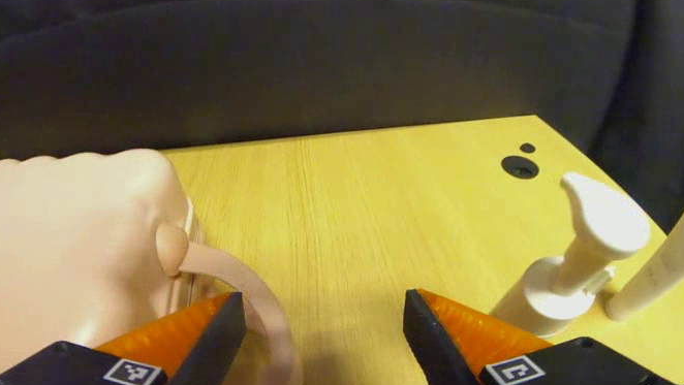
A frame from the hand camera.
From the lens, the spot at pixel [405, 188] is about 40.0 centimeters away.
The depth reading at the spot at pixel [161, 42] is 29.5 centimeters.
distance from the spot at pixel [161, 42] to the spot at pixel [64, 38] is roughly 13.2 centimeters
